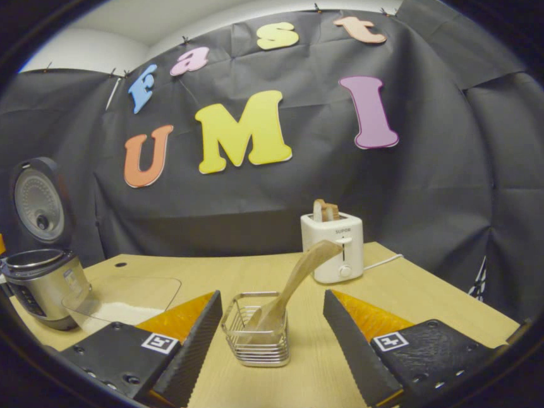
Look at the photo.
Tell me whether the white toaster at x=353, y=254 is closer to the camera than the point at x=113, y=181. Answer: yes
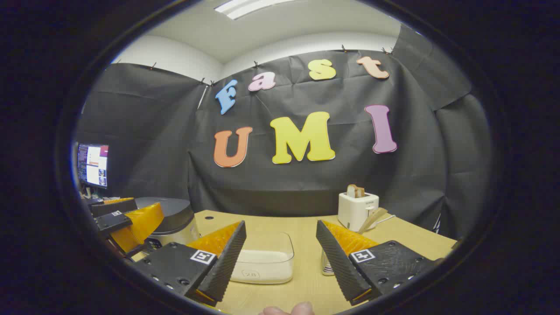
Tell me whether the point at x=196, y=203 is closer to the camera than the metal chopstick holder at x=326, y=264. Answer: no
